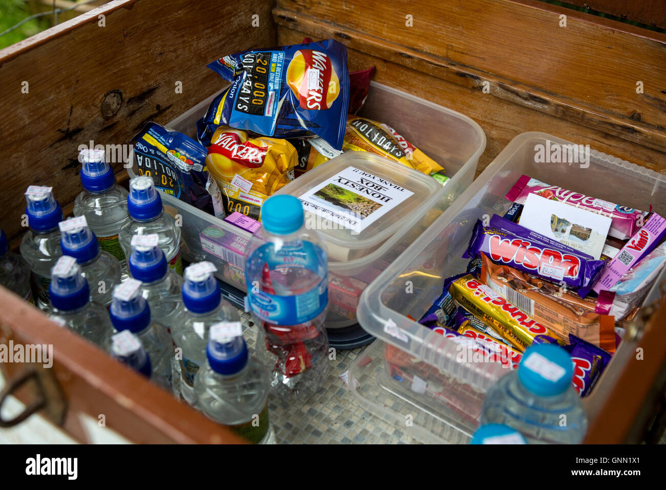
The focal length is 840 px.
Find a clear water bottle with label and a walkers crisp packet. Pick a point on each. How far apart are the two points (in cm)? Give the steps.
Clear water bottle with label: pixel (289, 297), depth ≈ 66.5 cm
Walkers crisp packet: pixel (284, 93), depth ≈ 85.8 cm
Gap in the image plane ≈ 19.8 cm
Depth gap = 85.8 - 66.5 = 19.3 cm
Distance = sqrt(gap in the image plane^2 + depth gap^2) = sqrt(19.8^2 + 19.3^2) = 27.7 cm
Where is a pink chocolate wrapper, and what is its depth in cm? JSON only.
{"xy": [583, 201], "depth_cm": 82.9}
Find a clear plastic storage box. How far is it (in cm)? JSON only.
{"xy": [378, 106], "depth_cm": 96.0}
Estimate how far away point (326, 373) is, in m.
0.76
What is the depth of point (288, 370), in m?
0.74
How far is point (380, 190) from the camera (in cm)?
82.3
